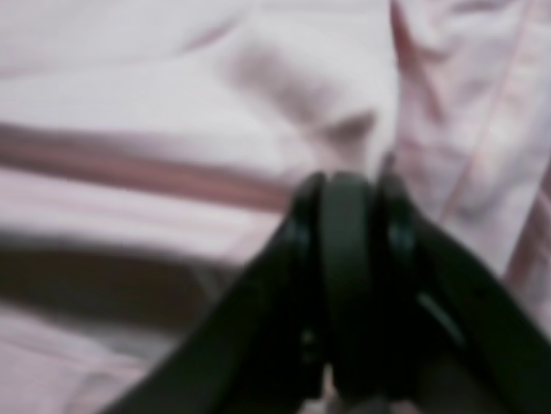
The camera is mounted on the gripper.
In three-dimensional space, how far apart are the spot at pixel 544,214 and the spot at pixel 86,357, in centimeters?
Just about 13 cm.
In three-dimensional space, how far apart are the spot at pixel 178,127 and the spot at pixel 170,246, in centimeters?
Just about 3 cm.
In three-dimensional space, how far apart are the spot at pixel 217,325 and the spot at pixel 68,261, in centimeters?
Just about 9 cm.
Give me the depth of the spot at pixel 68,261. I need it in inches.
Approximately 6 in.
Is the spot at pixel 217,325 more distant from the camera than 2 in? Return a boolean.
True
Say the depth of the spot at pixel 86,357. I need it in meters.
0.15 m, roughly.
